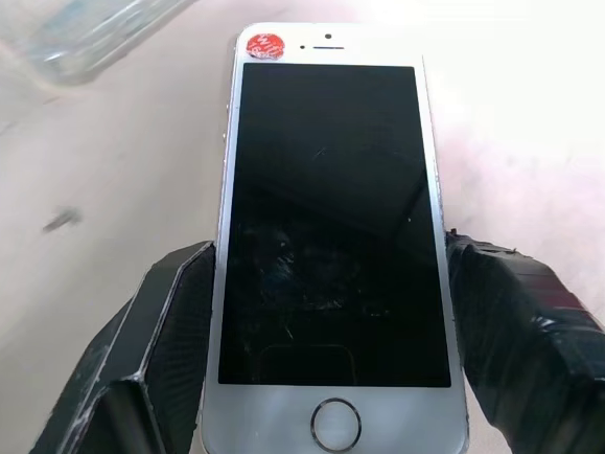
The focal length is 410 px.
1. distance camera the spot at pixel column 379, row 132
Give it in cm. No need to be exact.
11 cm
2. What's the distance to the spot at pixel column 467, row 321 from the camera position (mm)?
89 mm
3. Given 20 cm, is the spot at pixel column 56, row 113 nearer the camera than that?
Yes
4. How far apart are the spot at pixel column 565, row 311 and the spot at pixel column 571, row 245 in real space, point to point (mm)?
62 mm
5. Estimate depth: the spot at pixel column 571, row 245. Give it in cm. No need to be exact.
12 cm
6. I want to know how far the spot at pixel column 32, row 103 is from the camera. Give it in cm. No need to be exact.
12 cm
